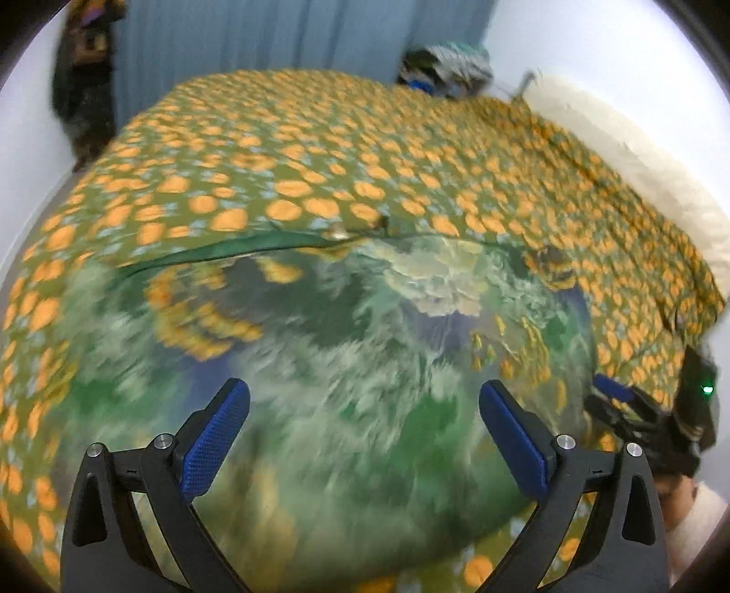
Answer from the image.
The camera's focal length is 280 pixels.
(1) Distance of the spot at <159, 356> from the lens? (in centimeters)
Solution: 14.3 centimeters
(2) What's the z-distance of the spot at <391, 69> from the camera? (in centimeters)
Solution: 154.8 centimeters
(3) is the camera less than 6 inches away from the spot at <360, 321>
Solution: no
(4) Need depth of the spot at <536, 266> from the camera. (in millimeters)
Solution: 287 millimeters
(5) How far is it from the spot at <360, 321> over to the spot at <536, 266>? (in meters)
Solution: 0.234 meters
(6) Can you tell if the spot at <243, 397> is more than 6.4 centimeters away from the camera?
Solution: yes
